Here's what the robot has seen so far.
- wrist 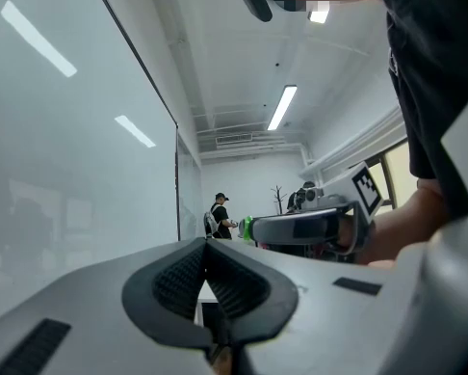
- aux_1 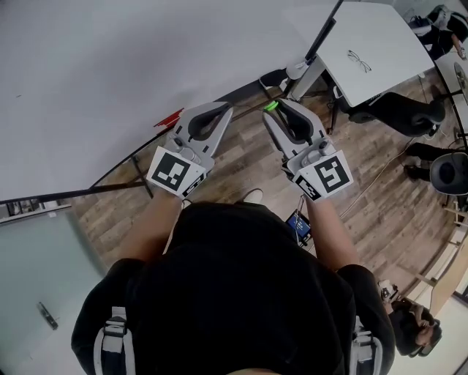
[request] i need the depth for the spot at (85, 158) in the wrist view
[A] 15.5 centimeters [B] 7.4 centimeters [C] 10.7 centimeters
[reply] A
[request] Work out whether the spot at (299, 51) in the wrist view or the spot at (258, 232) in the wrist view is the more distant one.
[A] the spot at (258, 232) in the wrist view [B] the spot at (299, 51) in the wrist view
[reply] B
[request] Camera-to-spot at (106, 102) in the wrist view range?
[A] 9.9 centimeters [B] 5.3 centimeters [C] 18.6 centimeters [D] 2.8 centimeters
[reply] C
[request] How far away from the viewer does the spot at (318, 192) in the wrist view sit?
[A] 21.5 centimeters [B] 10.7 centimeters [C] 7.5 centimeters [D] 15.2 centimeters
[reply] A
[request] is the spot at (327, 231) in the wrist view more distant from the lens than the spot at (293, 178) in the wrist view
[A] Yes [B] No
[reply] B
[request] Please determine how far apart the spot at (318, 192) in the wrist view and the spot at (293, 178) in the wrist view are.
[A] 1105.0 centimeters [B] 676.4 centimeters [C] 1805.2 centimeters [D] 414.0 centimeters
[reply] D
